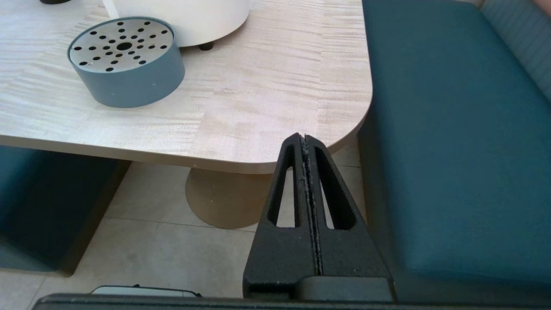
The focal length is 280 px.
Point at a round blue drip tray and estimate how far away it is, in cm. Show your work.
Pixel: (125, 60)
Edges: (80, 77), (178, 46)
Span in pixels = √((178 − 80)² + (77 − 46)²) = 103 px
Real span ≈ 11.2 cm
Distance = focal length × real span ÷ span in pixels = 280 × 11.2 ÷ 103 = 30.4 cm
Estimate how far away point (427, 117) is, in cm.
75.7
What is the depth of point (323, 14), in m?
0.47
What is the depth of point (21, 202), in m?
0.65
